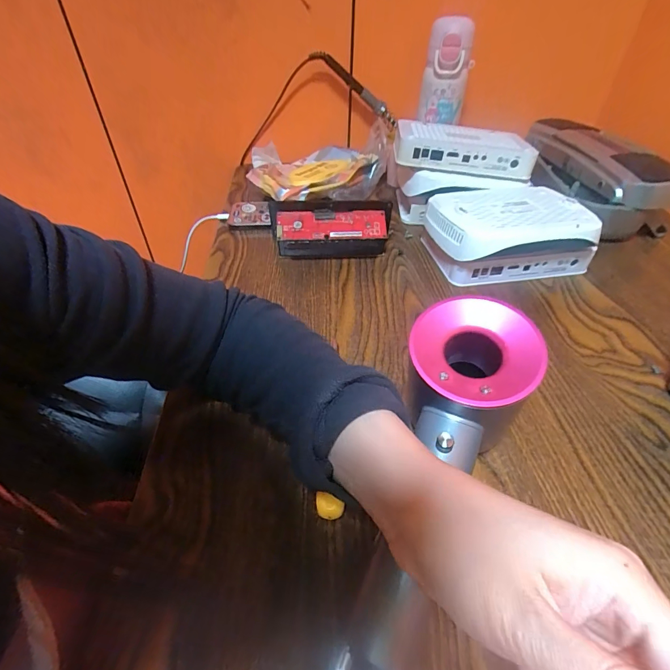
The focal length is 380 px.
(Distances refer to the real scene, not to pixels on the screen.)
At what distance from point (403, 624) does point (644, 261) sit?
0.517 metres

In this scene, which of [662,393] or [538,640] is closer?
[538,640]

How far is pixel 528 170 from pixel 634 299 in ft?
0.642

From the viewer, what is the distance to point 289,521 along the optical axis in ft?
0.838

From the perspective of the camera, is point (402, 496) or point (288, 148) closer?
point (402, 496)

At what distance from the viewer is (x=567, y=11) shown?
488 mm

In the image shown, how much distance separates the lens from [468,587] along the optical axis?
128mm

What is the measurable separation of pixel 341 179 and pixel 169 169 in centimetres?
51.9

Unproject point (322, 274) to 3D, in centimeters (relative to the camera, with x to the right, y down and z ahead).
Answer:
(-1.6, -7.5, 47.3)

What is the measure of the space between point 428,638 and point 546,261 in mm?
385

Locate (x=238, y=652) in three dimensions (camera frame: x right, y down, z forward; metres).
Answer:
(-0.052, 0.170, 0.203)

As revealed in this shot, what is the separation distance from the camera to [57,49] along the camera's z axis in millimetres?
683

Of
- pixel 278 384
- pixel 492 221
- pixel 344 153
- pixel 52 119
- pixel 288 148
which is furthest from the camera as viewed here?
pixel 288 148

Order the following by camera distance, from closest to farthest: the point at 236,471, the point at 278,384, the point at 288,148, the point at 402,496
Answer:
1. the point at 402,496
2. the point at 278,384
3. the point at 236,471
4. the point at 288,148

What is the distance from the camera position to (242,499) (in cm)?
26.7

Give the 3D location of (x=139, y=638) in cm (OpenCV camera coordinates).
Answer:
(-10.7, 16.5, 20.7)

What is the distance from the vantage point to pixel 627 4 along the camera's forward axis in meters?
0.517

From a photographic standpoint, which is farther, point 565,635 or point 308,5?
point 308,5

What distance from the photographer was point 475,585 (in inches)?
5.00

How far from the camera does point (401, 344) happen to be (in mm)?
383

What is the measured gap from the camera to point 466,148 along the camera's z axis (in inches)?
18.78

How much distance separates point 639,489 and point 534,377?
148mm

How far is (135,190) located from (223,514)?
93.2cm
